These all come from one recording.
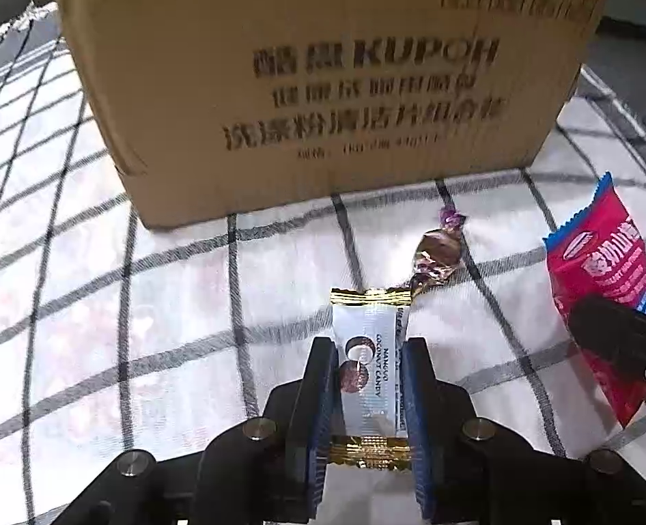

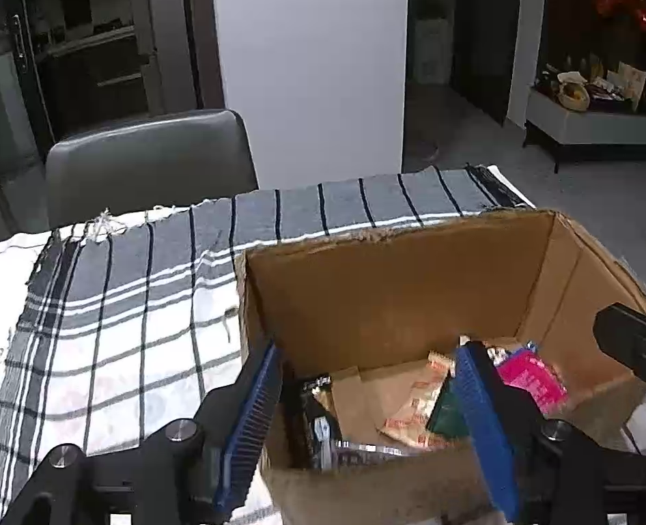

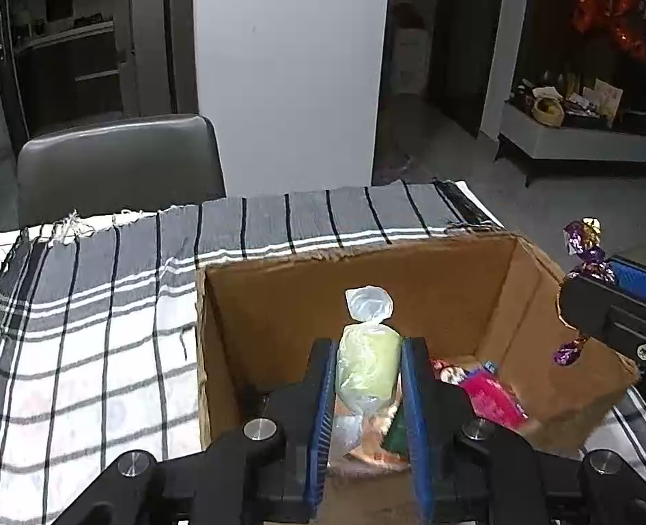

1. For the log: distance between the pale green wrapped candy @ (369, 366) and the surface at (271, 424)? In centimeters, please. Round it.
5 cm.
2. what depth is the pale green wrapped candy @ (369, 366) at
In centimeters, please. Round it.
12 cm.
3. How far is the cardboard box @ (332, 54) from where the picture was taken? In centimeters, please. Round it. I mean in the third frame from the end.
14 cm.
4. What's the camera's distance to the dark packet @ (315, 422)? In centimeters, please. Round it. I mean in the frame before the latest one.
31 cm.
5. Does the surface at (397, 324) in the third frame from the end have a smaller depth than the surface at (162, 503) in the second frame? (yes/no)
No.
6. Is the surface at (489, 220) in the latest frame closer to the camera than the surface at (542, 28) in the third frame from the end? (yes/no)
No.
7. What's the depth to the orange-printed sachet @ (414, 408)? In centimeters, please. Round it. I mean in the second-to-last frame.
32 cm.
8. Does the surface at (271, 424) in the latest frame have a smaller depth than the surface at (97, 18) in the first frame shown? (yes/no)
Yes.
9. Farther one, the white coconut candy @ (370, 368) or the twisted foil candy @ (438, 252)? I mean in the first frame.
The twisted foil candy.
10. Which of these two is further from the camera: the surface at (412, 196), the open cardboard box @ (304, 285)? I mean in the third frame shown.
The surface at (412, 196).
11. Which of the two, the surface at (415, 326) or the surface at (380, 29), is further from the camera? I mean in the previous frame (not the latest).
The surface at (380, 29).
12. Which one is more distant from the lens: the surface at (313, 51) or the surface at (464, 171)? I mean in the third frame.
The surface at (464, 171).
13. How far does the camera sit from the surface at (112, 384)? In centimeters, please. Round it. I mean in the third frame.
36 cm.
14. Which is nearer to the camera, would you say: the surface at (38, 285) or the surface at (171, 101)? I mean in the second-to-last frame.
The surface at (38, 285).
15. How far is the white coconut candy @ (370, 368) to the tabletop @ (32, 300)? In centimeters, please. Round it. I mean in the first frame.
19 cm.
